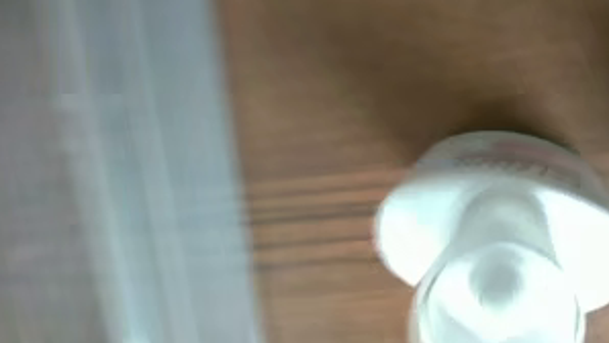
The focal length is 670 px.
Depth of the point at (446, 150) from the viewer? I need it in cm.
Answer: 24.6 cm
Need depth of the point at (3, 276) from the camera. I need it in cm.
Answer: 32.4 cm
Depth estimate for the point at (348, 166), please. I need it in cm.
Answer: 26.1 cm
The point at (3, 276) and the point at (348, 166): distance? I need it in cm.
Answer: 17.7 cm
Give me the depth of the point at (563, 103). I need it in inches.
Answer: 9.1 in
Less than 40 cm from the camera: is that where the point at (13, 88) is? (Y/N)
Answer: Y
